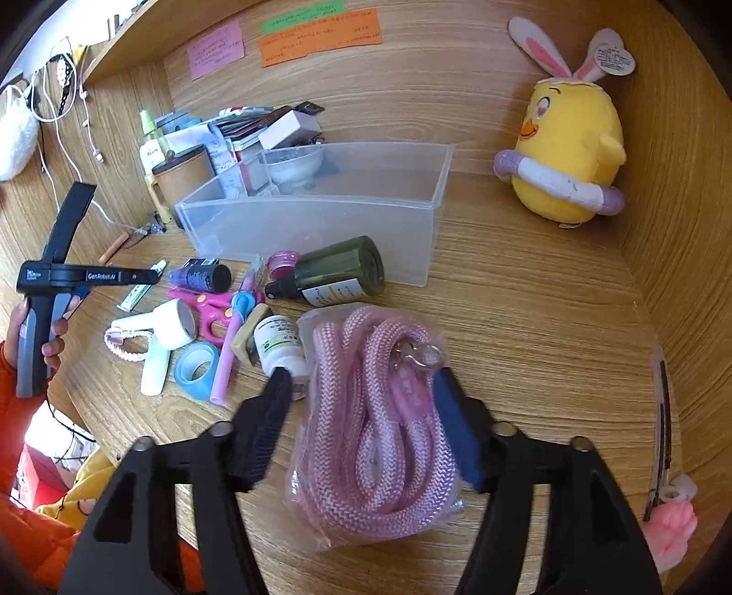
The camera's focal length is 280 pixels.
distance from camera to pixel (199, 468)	5.4 centimetres
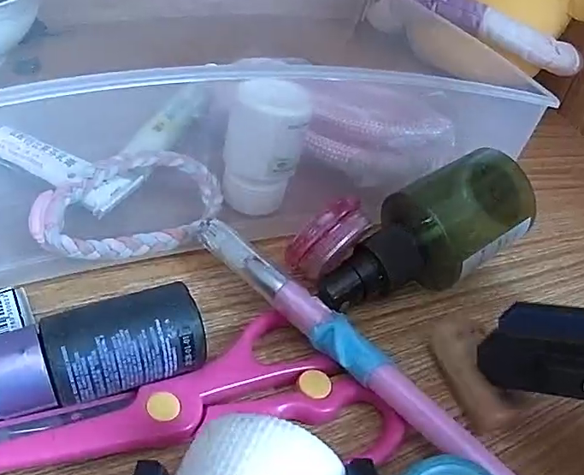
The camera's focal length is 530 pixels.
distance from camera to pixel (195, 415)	13.5 centimetres
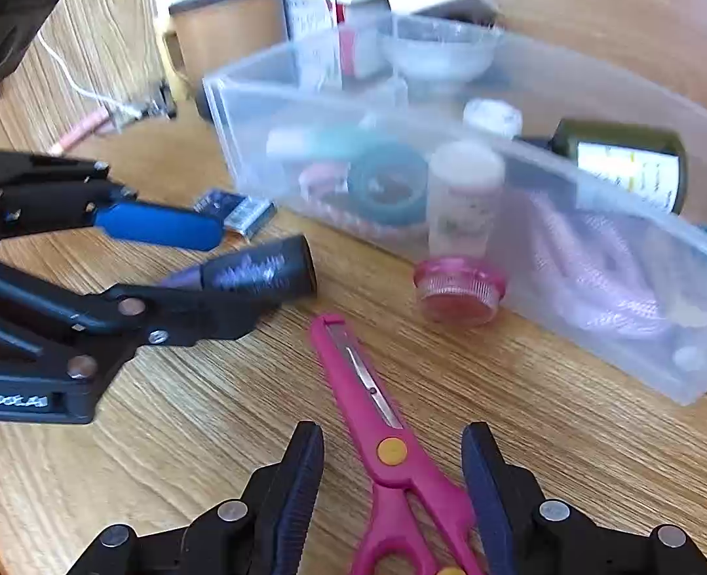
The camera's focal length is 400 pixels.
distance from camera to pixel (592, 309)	12.7 centimetres
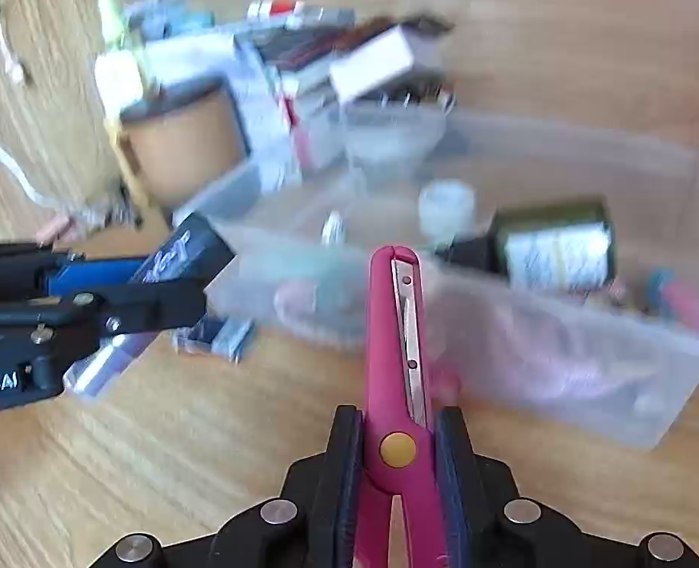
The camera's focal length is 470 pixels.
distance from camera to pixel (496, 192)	30.7 centimetres
